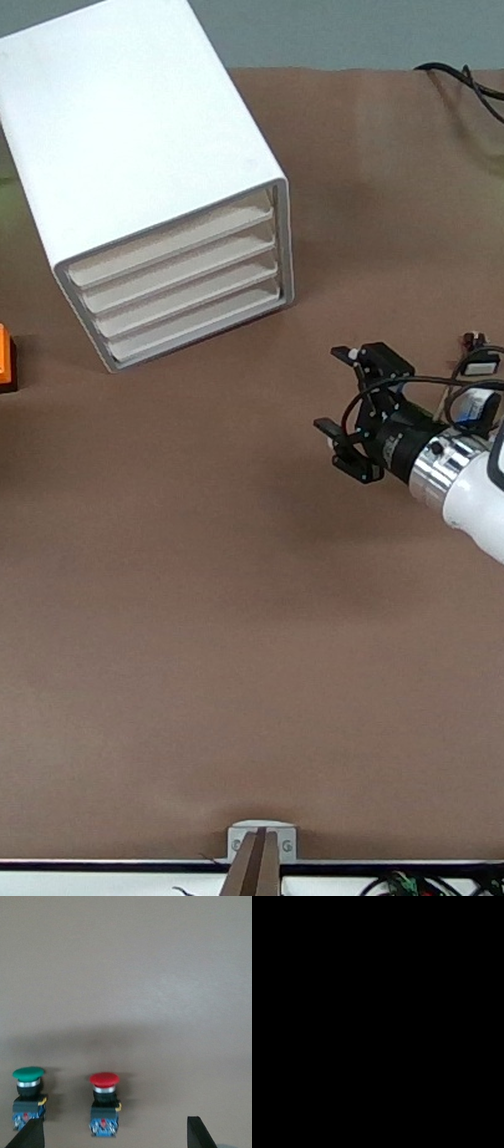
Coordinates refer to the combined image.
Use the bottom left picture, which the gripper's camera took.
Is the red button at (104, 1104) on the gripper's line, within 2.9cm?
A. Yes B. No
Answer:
B
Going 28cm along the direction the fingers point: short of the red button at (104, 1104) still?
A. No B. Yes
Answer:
A
